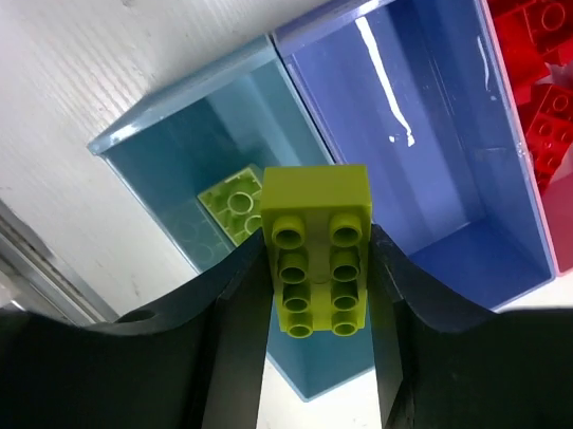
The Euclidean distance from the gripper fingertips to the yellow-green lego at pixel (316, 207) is 3.0 cm.
